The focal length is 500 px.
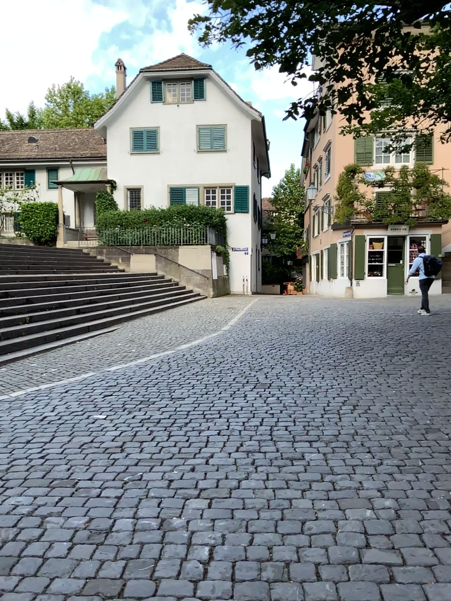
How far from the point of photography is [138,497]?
307cm

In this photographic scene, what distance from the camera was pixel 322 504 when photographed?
9.61 ft

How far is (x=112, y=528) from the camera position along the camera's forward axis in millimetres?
2725

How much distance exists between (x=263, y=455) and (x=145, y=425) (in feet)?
4.10

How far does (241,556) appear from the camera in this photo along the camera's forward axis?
2.43 meters

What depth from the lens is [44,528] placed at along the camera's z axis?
2746mm

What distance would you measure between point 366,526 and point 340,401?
228 cm

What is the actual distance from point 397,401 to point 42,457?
3.22 metres

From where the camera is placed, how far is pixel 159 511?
114 inches

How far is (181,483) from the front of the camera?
10.7ft

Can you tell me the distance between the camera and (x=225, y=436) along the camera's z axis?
4.11 meters

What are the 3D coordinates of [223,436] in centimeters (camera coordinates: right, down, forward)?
(-3, 114, 411)

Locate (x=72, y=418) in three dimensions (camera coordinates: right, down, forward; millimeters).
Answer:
(-1444, 1120, 4688)

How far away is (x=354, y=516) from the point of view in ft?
9.12

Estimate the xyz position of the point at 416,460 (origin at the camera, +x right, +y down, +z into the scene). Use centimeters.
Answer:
(133, 113, 349)
